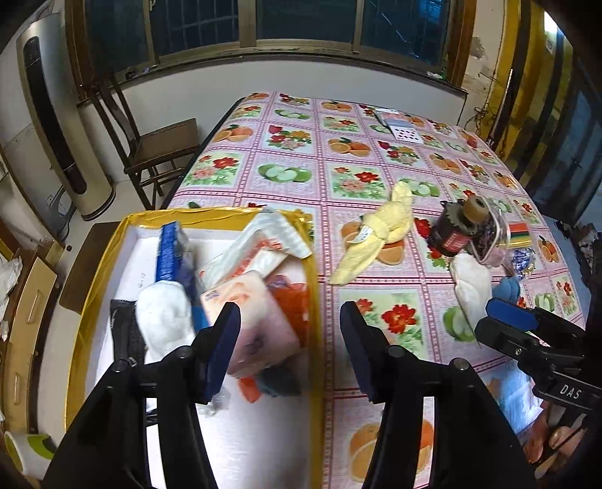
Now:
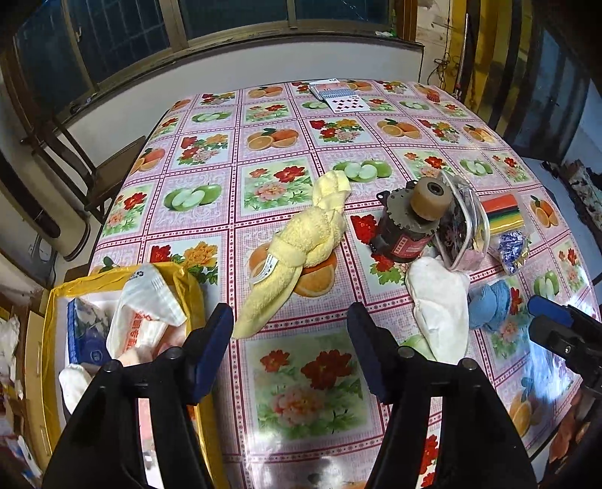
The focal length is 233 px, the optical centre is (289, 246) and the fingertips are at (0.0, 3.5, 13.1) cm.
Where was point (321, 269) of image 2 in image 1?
[394, 248]
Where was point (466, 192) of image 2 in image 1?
[496, 211]
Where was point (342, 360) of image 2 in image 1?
[409, 313]
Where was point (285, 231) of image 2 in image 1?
[378, 211]
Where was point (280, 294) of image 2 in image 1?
[368, 257]
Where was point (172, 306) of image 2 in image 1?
[297, 242]
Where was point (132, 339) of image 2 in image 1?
[242, 268]
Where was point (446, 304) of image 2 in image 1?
[477, 287]
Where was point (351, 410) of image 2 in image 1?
[416, 352]
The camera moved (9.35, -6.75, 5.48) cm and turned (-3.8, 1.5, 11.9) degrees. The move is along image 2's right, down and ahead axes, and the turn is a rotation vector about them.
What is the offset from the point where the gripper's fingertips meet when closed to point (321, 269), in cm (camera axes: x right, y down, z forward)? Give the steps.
Same point in image 1: (394, 248)
Lens distortion: too large to triangulate
Depth by eye ≈ 22.9 cm
Right of the camera = (x − centre x) × depth / focal length = (321 − 289) × 22.9 / 233 = 3.1 cm
Down from the camera = (y − centre y) × depth / focal length = (269 − 246) × 22.9 / 233 = 2.3 cm
Offset = (right, down, depth) − fingertips = (3.1, 2.3, 22.9) − (0.0, 3.5, 13.1) = (3.1, -1.2, 9.8) cm
Between the fingers? no
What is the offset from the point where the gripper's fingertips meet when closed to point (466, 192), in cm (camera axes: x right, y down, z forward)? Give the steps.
Same point in image 1: (496, 211)
Lens distortion: too large to triangulate
Depth by eye ≈ 15.7 cm
Right of the camera ≈ 15.6 cm
Down from the camera ≈ -4.8 cm
Offset = (right, down, depth) − fingertips = (15.6, -4.8, 15.7) − (0.0, 3.5, 13.1) = (15.6, -8.3, 2.6) cm
Between the fingers? no
